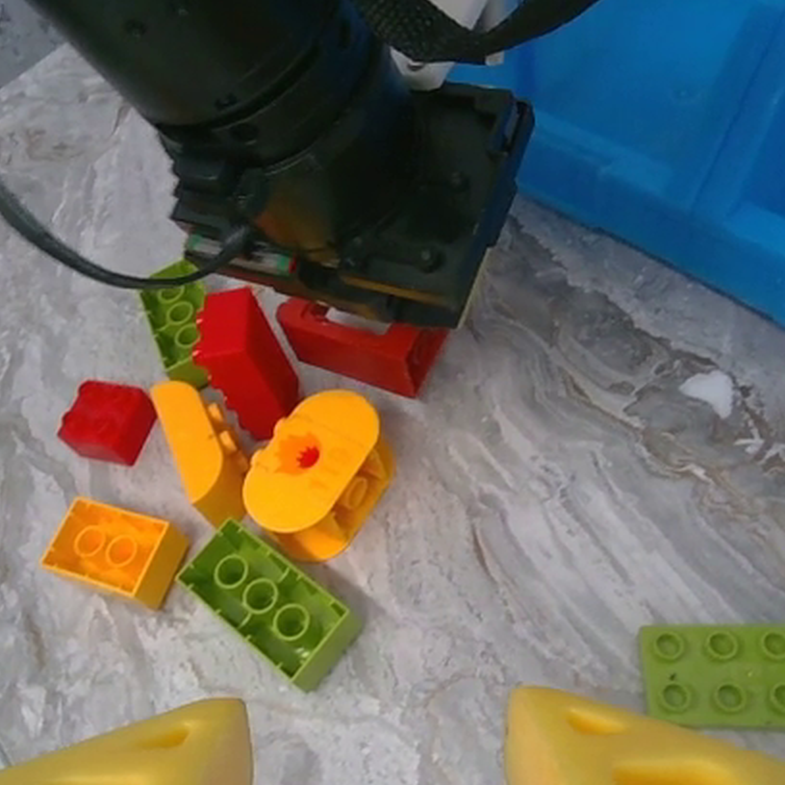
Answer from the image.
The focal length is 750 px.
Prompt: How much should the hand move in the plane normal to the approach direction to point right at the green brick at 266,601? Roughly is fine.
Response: Left 4 cm; down 10 cm.

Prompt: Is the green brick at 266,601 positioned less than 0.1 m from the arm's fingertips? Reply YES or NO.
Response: NO.

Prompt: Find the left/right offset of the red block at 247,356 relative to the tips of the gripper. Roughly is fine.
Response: Left 5 cm.

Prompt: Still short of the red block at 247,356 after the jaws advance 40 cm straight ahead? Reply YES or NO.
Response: NO.

